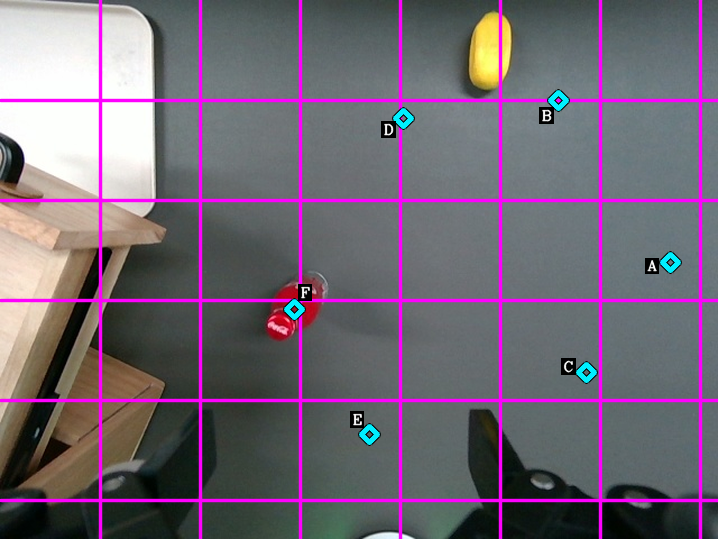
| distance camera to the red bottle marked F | 453 millimeters. |
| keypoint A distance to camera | 591 millimeters. |
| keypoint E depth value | 634 millimeters. |
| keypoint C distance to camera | 618 millimeters. |
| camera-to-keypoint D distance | 564 millimeters. |
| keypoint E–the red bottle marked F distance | 281 millimeters. |
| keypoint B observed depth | 558 millimeters. |
